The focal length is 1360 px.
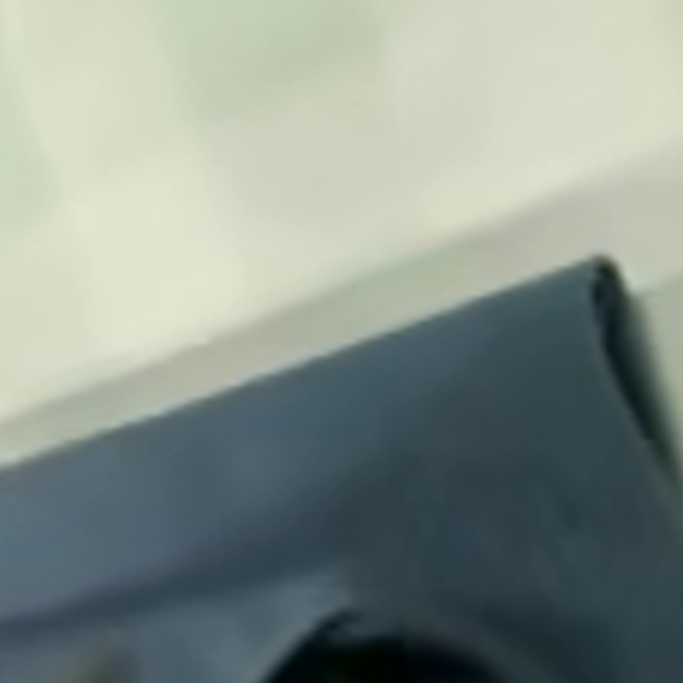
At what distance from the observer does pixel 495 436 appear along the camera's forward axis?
18.7 cm

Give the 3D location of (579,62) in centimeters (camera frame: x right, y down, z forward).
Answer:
(2.9, -3.4, 17.3)

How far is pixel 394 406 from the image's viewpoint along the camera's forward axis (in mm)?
196

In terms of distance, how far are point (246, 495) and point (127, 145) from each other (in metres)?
0.062

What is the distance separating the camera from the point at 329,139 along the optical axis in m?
0.201

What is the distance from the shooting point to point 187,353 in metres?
0.231

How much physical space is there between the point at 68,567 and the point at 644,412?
124 mm

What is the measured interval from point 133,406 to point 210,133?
0.178 ft

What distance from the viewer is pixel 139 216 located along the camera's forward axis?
230 mm

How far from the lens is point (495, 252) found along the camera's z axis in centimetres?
18.8

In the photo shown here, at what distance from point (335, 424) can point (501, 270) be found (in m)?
0.035

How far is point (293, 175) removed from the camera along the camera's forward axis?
0.677 ft

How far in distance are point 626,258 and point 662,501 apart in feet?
0.102

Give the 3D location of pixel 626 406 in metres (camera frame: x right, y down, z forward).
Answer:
(0.035, 0.008, 0.174)

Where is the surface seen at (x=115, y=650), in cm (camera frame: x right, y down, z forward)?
(-4.2, 5.8, 25.1)

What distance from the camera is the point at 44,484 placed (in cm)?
25.3

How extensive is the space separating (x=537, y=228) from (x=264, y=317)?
52 mm

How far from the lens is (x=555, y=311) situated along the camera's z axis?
7.09 inches

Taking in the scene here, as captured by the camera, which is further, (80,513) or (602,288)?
(80,513)
